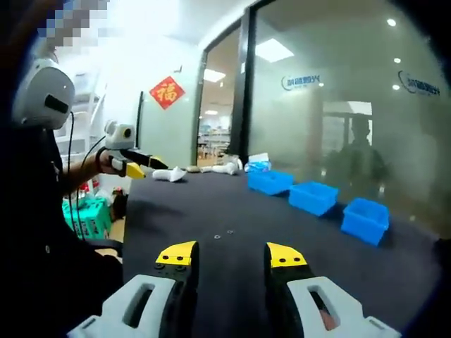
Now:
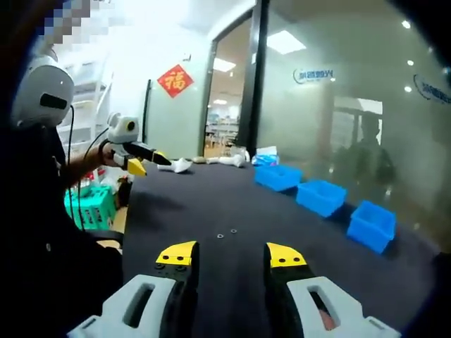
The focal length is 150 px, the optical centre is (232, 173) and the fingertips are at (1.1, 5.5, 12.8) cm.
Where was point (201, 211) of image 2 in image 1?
[197, 216]
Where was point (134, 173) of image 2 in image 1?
[133, 176]
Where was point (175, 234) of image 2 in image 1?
[173, 238]
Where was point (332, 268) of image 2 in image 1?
[330, 264]
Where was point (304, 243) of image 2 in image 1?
[301, 242]
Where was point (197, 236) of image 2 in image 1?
[196, 237]
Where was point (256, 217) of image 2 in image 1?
[251, 219]
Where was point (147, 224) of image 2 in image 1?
[146, 229]
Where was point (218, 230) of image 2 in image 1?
[215, 231]
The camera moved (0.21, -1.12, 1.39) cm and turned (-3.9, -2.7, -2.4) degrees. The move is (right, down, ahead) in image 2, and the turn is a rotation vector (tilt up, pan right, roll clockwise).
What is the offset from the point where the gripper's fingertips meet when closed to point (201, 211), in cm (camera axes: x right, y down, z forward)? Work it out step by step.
Match in image 1: (197, 216)
Lens distortion: small
With the camera's turn undone = (197, 216) rotated by (3.9, 2.7, 2.4) degrees = (203, 203)
Disparity in y = 203 - 211 = -8 px, too small to triangulate
Depth by eye ≈ 30.5 cm
Right of the camera ≈ -6.6 cm
Down from the camera ≈ 8.0 cm
Offset = (right, down, depth) - fingertips = (-6.6, 8.0, 30.5) - (1.1, 5.5, 12.8) = (-7.7, 2.5, 17.7) cm
If I closed now, would that point be between the fingertips? no
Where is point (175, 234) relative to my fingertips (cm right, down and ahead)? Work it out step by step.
Match in image 1: (173, 238)
Lens distortion: too large to triangulate
Depth by eye ≈ 22.3 cm
Right of the camera ≈ -9.6 cm
Down from the camera ≈ 10.1 cm
Offset = (right, down, depth) - fingertips = (-9.6, 10.1, 22.3) - (1.1, 5.5, 12.8) = (-10.7, 4.6, 9.5) cm
If I closed now, would that point be between the fingertips? no
